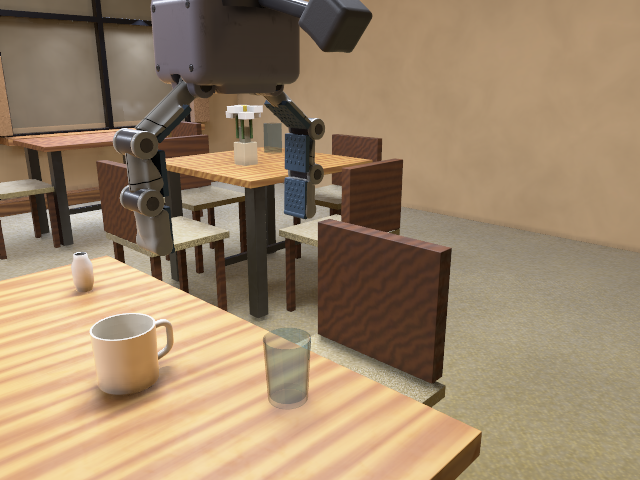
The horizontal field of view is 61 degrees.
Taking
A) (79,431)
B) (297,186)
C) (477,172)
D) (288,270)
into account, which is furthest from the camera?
(477,172)

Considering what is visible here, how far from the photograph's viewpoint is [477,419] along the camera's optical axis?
1993 mm

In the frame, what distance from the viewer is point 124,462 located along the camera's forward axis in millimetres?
685

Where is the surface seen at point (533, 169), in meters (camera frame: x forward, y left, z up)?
(4.256, -1.667, 0.551)

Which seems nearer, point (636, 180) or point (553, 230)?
point (636, 180)

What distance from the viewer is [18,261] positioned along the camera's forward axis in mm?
3673

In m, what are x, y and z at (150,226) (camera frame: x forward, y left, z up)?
(0.307, 0.096, 0.008)

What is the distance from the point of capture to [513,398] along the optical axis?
2123 mm

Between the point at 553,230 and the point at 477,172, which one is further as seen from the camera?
the point at 477,172

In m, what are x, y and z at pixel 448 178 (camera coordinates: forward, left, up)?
(4.792, -1.130, 0.541)

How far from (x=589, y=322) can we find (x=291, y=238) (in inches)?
62.00

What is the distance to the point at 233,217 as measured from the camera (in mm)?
4807

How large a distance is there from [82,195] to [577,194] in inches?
173.38

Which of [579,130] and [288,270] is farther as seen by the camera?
[579,130]

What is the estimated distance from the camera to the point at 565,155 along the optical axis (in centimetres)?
406.7

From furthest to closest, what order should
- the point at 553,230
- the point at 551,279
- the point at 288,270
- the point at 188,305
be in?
the point at 553,230, the point at 551,279, the point at 288,270, the point at 188,305

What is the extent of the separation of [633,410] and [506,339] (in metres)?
0.64

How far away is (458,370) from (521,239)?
2153 mm

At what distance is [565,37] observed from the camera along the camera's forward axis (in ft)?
12.78

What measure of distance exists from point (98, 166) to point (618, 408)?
2462 millimetres

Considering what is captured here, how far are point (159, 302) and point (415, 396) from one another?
25.74 inches

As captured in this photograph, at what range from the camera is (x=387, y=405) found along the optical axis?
80.4 centimetres

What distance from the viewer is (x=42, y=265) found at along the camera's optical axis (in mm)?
3596
